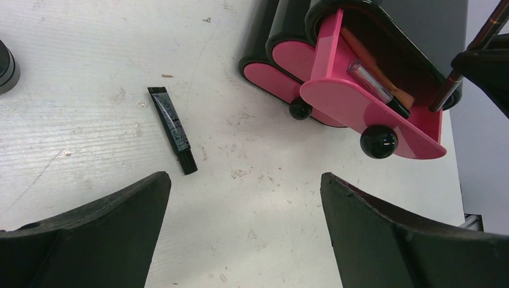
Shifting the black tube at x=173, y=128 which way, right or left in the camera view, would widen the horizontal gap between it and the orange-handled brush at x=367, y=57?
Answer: left
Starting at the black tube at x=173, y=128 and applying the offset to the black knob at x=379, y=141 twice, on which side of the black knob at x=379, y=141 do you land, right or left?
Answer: right
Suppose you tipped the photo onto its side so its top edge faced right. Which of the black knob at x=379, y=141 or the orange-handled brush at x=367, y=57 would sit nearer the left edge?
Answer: the black knob
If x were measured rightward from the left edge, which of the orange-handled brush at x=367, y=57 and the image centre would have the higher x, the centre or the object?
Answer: the object
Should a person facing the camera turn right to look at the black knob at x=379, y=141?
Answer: no
